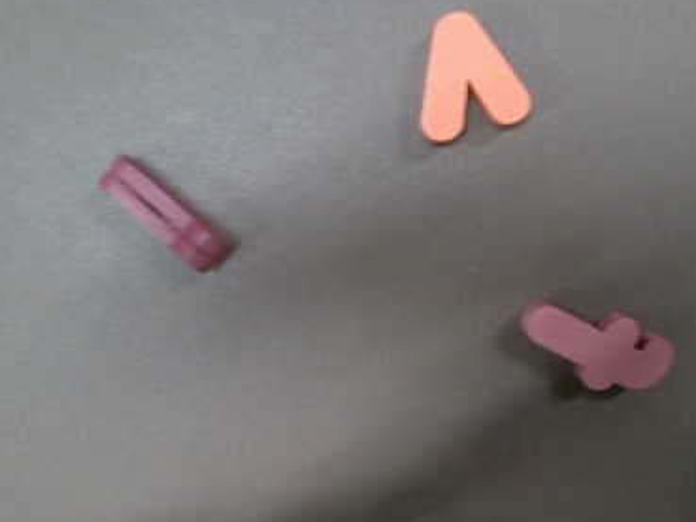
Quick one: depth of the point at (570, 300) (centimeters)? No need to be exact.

Approximately 16 centimeters

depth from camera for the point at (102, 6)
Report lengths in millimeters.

Approximately 158 millimeters

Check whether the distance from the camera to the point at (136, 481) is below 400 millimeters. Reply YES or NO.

YES

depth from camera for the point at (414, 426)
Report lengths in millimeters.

Approximately 163 millimeters

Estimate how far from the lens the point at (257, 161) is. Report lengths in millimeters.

Approximately 160 millimeters

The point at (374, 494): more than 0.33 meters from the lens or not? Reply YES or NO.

NO

